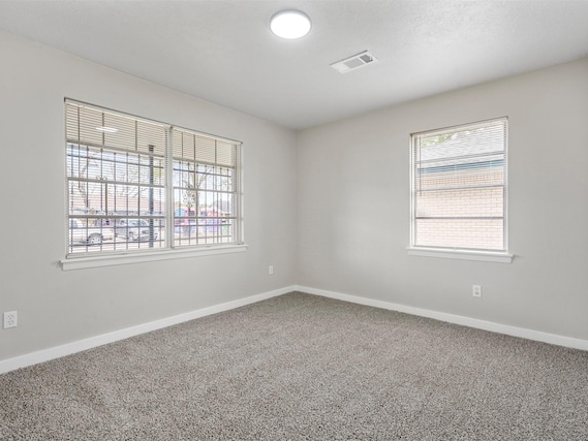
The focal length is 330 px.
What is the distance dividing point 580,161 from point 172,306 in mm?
4045

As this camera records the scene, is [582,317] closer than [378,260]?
Yes

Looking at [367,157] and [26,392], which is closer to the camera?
[26,392]

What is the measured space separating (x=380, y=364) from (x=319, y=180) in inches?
110

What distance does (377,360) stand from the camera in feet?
8.52

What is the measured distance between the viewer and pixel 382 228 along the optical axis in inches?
161

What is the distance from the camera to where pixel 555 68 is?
2893 mm

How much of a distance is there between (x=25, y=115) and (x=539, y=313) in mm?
4638

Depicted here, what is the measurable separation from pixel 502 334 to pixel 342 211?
226 centimetres

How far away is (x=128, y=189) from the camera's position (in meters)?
3.20

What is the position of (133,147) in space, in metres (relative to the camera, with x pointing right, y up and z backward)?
(-1.58, 0.72, -3.25)

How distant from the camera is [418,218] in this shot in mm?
3856

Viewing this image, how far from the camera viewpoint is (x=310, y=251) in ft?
16.1

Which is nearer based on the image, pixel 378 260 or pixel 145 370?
pixel 145 370

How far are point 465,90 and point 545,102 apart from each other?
0.73m

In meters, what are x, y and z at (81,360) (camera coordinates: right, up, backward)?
(-1.68, -1.11, -2.60)

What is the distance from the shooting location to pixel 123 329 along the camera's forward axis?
3092 mm

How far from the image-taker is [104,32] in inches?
95.0

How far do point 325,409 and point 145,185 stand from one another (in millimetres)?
2626

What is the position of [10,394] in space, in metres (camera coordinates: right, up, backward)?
(-1.82, -1.12, -2.12)

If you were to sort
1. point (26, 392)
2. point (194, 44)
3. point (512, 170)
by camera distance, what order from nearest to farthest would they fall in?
point (26, 392) → point (194, 44) → point (512, 170)

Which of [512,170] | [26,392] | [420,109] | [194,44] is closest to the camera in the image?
[26,392]

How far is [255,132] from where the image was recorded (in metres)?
4.42
